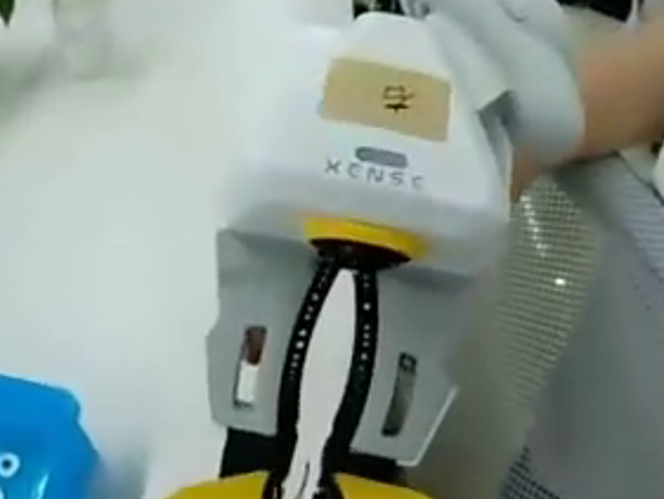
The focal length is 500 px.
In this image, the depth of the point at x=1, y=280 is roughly 32.8 centimeters.
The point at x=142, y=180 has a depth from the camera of 42.7 centimeters.
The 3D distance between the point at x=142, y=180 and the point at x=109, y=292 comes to 13.5 centimeters.
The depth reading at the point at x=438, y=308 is 15.0 centimeters.
